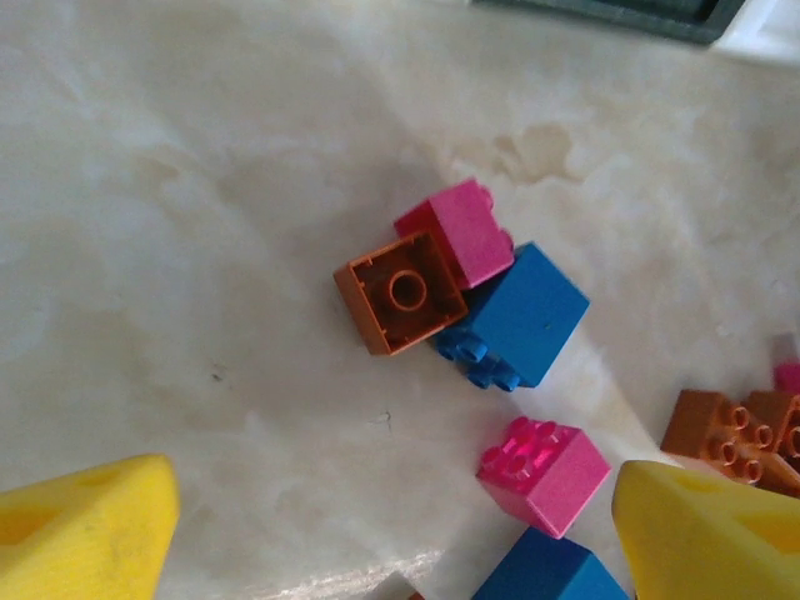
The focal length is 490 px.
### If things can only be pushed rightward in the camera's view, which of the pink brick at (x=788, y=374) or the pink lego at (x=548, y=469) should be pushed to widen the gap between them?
The pink brick

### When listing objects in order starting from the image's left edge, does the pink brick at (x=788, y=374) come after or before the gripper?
After

